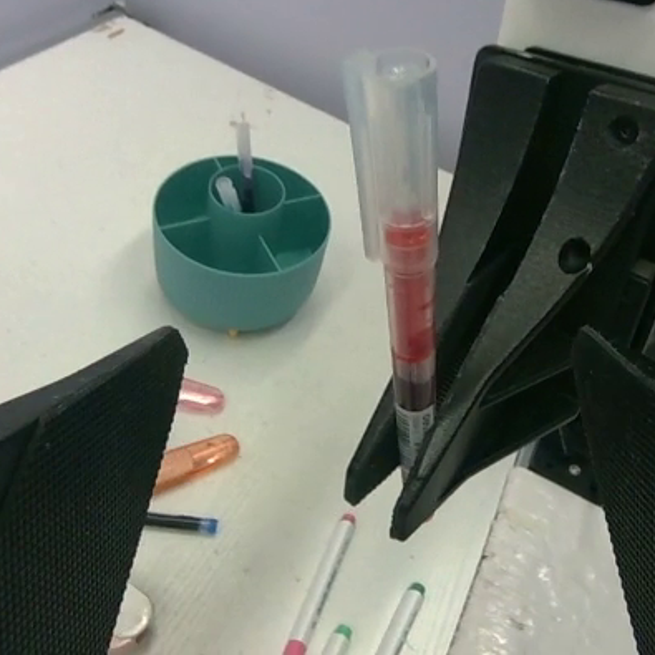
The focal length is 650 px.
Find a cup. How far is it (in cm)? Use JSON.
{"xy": [239, 241], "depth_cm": 53.1}
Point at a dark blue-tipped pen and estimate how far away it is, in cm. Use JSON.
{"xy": [178, 524], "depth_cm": 44.9}
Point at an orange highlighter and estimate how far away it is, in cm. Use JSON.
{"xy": [198, 460], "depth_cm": 47.8}
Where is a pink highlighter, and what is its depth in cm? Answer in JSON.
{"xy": [198, 395], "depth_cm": 51.6}
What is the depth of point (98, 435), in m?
0.109
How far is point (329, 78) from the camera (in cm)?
87.4
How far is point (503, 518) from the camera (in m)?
0.516
